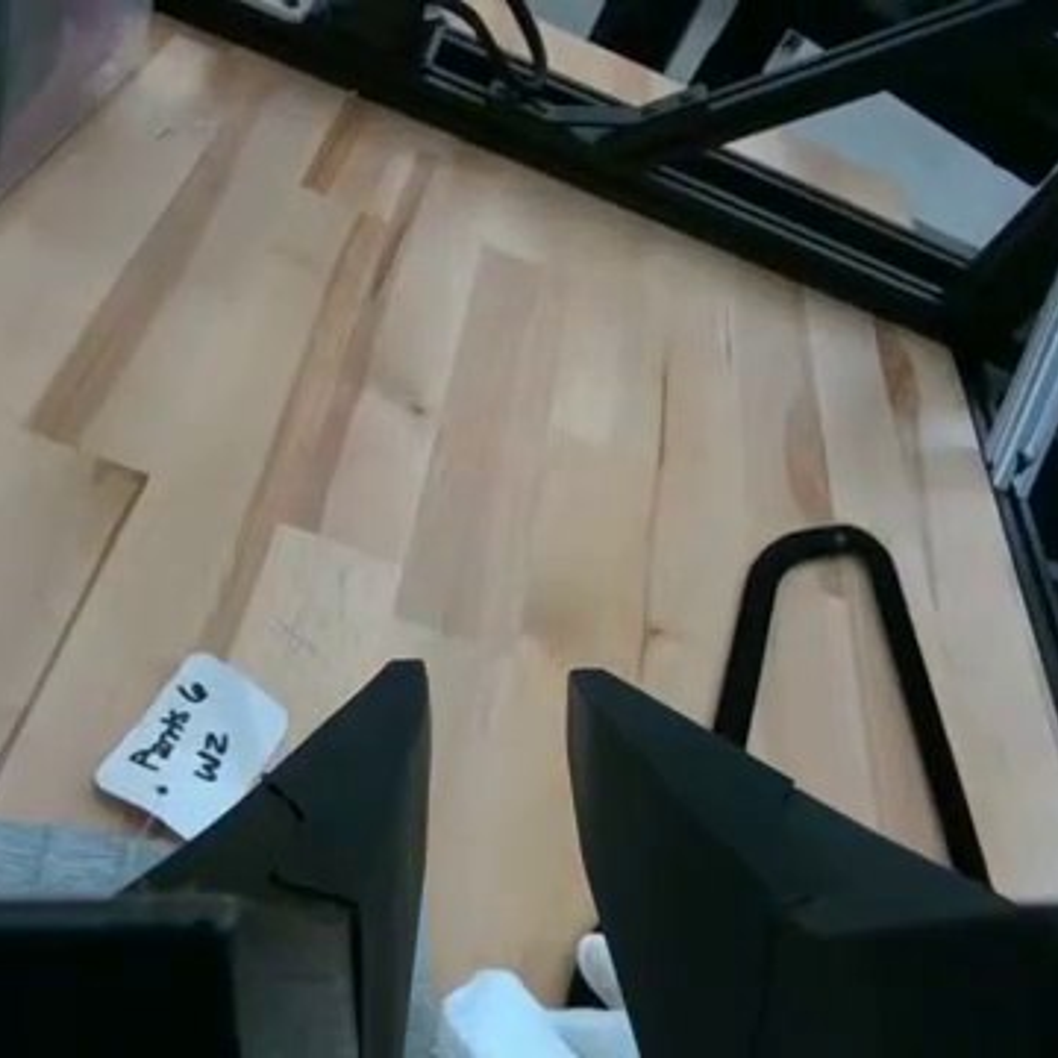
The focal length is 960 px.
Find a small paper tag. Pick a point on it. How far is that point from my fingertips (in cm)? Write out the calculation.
Where the fingertips would meet: at (502, 707), depth ~ 11.0 cm
Small paper tag: at (189, 733), depth ~ 26.8 cm
Ahead = object depth - fingertip depth = 26.8 - 11.0 = 15.8 cm
Right of the fingertips ~ -7.3 cm
Down from the fingertips ~ 3.5 cm
Total distance = sqrt(ahead**2 + right**2 + down**2) = sqrt(15.8**2 + (-7.3)**2 + 3.5**2) = 17.8 cm
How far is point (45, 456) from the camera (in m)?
0.308
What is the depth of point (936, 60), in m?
0.453
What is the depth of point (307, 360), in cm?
37.4
